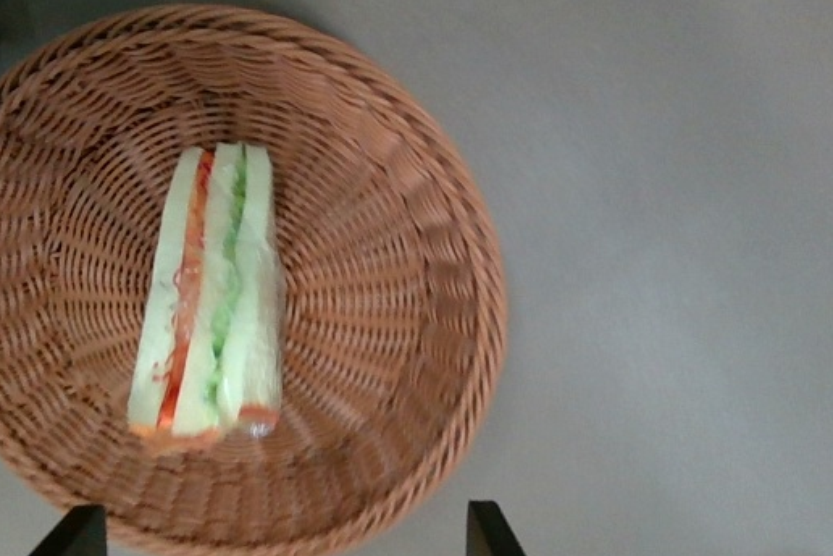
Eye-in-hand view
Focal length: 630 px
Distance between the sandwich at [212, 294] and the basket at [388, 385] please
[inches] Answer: 5.3 in
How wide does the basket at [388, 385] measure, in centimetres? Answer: 29.0 cm
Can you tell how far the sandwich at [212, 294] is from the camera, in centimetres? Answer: 26.9 cm
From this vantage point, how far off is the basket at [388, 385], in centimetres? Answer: 36.2 cm
